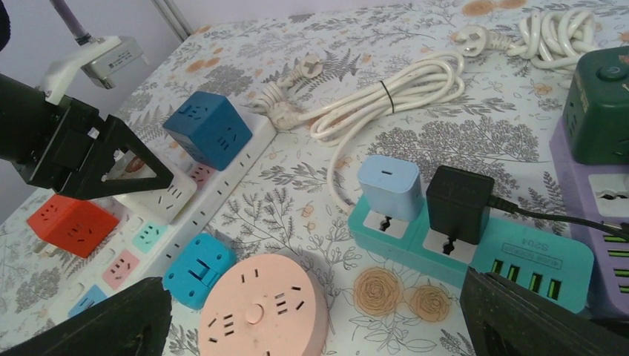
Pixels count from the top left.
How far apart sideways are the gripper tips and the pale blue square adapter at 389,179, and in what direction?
Best guess: 0.046 metres right.
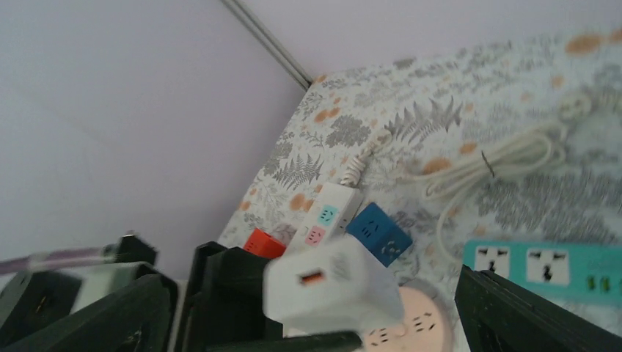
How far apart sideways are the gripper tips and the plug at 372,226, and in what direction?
Best guess: 0.072 metres right.
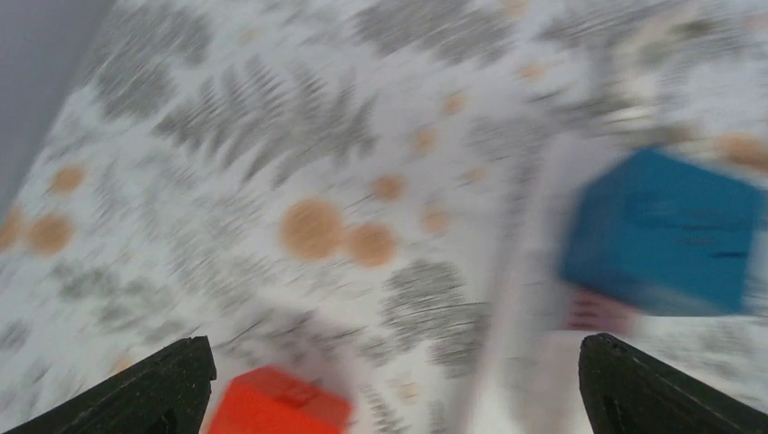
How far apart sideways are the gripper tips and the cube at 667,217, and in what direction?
Best guess: 0.115 metres right.
